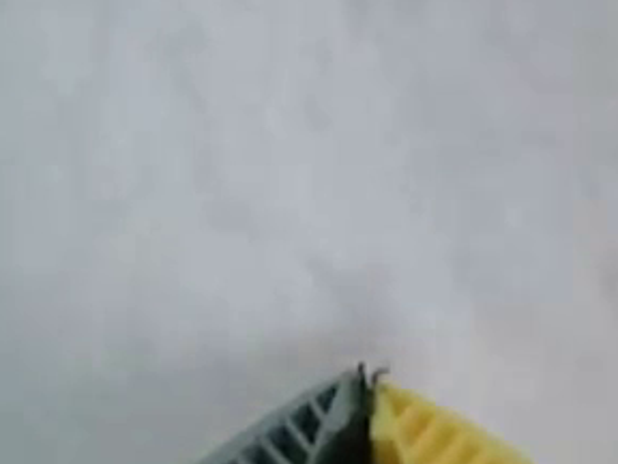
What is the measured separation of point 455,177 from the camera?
0.434 feet

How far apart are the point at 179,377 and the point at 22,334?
0.075 feet

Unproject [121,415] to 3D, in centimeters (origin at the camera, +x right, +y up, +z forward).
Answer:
(-2.5, -2.5, 13.7)

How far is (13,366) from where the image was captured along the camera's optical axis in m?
0.140

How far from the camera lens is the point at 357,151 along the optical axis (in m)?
0.135

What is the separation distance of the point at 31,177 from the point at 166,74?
24 mm

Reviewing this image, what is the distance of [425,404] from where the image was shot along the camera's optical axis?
117 millimetres

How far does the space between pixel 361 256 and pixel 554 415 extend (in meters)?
0.034

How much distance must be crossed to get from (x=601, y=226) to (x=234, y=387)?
0.180ft

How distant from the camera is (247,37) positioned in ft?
0.458

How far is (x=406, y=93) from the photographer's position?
0.135m

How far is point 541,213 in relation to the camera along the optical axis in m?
0.130

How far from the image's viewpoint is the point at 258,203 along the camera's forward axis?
13.7 centimetres

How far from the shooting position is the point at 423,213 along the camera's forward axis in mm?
133

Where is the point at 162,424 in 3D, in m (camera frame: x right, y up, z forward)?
(-0.020, -0.026, 0.136)

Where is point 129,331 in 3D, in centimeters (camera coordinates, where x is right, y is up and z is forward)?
(-2.4, -1.4, 13.8)
